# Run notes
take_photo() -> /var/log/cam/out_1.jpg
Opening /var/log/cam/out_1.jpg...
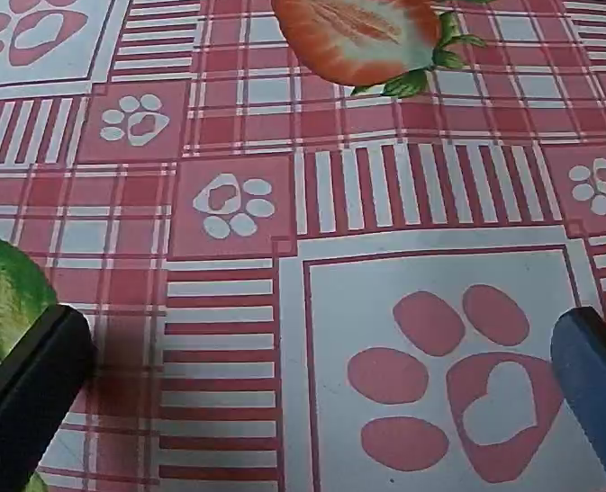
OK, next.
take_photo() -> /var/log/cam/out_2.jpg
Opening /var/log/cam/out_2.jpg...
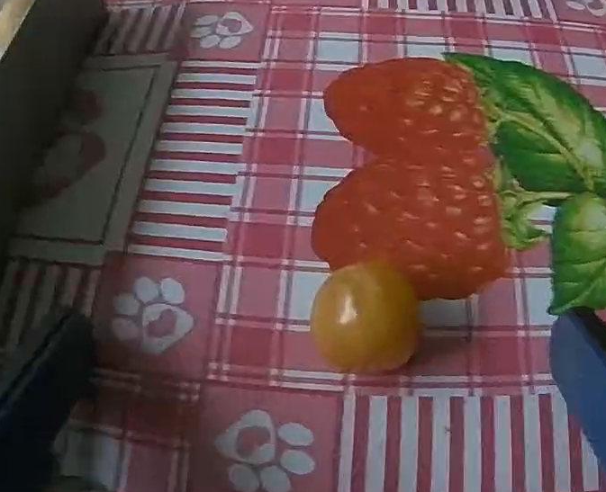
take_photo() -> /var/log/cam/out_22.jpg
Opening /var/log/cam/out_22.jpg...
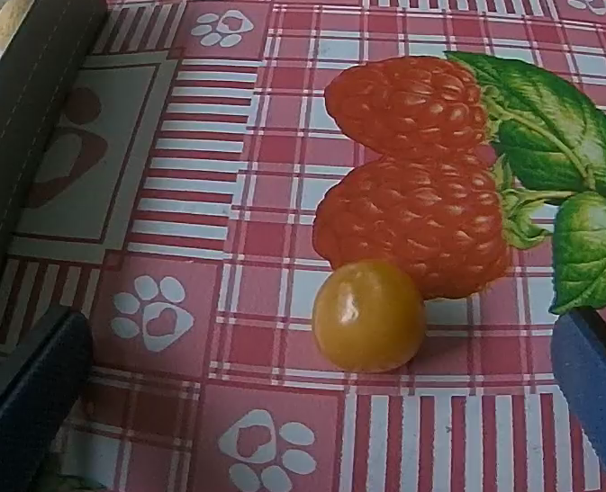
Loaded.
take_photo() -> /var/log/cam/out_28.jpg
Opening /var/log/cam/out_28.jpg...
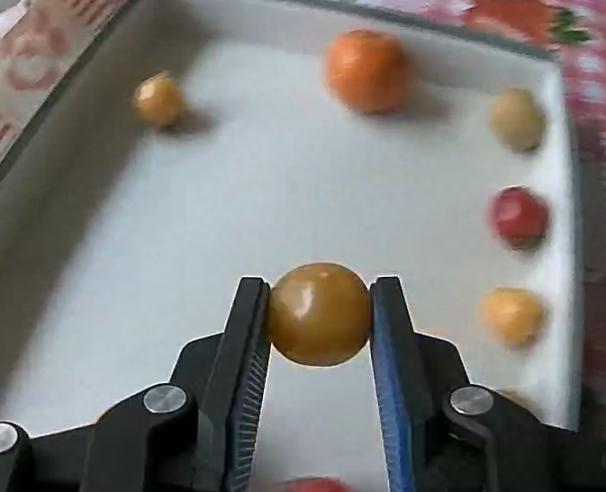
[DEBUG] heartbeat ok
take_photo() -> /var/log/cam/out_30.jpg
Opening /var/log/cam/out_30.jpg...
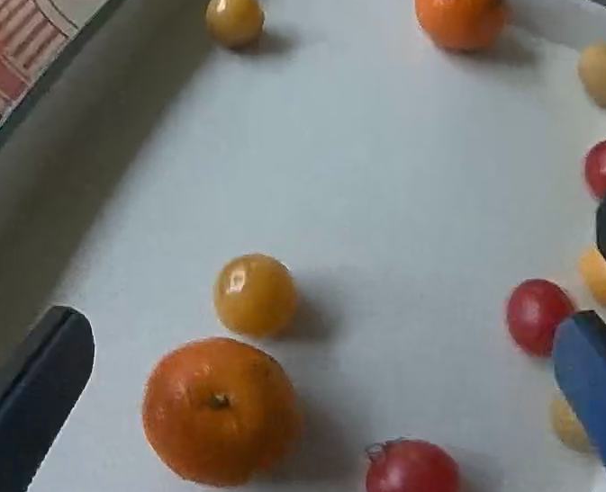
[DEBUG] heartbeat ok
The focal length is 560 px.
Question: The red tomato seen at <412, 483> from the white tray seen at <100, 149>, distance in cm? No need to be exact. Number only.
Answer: 15

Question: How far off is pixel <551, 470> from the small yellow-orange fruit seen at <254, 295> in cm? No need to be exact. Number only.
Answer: 10

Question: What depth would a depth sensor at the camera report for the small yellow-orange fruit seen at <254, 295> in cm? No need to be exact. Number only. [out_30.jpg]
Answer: 14

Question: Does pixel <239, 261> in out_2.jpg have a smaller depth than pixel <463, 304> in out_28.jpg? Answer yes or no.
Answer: yes

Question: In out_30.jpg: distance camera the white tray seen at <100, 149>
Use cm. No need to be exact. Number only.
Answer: 18

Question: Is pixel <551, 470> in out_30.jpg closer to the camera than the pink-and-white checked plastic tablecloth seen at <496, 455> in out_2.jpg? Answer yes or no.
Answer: no

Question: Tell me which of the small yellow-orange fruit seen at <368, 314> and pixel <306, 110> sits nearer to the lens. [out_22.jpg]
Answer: small yellow-orange fruit seen at <368, 314>

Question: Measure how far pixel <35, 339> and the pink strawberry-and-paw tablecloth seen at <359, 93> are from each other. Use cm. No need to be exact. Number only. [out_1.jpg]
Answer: 10

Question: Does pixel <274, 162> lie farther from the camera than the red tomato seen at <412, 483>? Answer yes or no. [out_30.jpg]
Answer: yes

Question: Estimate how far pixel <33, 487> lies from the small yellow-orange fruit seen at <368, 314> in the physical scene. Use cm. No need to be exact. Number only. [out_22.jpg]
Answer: 8

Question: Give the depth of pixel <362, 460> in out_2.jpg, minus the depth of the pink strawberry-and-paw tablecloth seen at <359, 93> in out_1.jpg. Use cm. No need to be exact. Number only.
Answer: -4

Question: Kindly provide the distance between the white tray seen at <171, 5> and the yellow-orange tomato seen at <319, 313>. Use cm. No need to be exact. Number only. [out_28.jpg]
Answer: 21

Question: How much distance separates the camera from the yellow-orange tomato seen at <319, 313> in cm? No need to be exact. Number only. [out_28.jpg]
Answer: 11

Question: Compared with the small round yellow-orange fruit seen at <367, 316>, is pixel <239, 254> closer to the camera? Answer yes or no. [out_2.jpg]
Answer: no

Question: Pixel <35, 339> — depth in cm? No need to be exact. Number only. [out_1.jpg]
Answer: 9

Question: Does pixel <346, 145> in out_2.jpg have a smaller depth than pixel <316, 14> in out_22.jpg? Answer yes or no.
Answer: yes

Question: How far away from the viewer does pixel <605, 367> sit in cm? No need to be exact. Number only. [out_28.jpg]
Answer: 19

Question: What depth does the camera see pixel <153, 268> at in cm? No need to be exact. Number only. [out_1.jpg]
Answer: 12

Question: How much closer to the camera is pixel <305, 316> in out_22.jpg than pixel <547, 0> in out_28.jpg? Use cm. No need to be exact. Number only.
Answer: 18

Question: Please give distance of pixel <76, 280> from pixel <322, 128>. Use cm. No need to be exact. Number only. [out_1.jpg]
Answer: 7

